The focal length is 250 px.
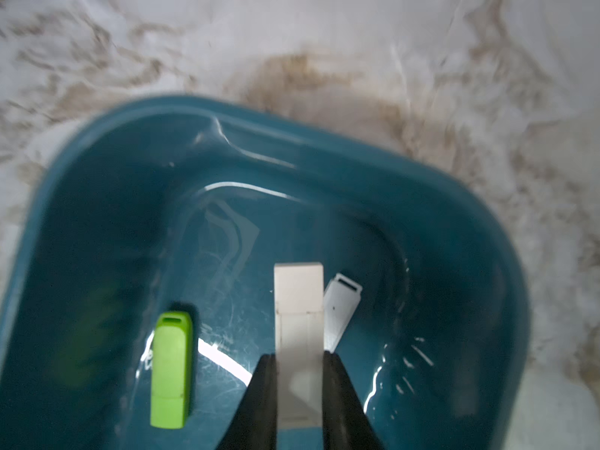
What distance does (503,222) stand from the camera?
14.3 cm

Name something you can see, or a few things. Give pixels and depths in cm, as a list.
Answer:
- storage box (452, 218): 8.5 cm
- green drive (172, 366): 13.6 cm
- white usb flash drive (298, 304): 8.8 cm

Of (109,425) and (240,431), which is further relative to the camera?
(109,425)

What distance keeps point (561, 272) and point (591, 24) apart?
0.131 meters

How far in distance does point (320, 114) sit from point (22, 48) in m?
0.177

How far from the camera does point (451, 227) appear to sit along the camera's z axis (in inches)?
3.53

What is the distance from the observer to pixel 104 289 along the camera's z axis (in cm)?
11.3

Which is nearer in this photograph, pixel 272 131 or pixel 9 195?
pixel 272 131

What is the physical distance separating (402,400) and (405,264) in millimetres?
64

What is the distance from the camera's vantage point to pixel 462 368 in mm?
96

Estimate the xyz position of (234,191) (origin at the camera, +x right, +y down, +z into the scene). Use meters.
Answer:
(-0.036, -0.017, 0.140)

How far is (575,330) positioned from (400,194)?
146 mm

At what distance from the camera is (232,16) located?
144 mm

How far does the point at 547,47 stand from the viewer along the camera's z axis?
0.140m

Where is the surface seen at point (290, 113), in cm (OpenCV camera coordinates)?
(-0.5, -5.9, 14.4)

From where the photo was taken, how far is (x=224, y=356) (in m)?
0.143

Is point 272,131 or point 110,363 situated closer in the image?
point 272,131

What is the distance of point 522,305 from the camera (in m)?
0.078
